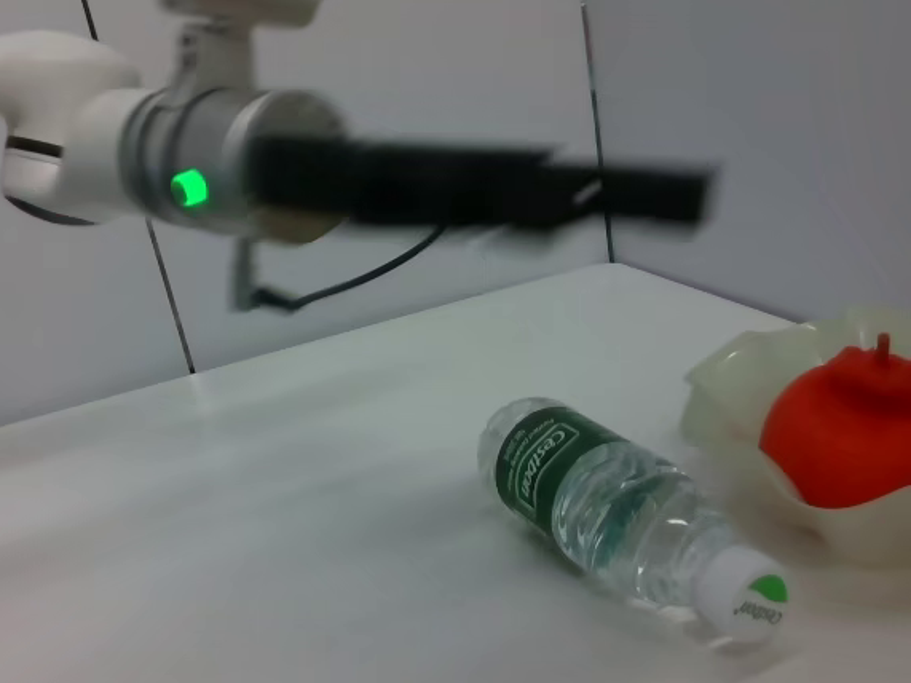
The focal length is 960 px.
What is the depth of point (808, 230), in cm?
63.1
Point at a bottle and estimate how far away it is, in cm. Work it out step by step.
Location: (626, 514)
Edge pixels: (595, 577), (674, 467)
Span in the image = √((674 − 595)² + (577 − 467)²) = 135 px
Actual span ≈ 5.7 cm
Distance from the camera = focal length × actual span ÷ span in the image = 960 × 5.7 ÷ 135 = 40.5 cm
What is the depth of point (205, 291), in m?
0.813
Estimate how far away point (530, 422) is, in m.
0.457
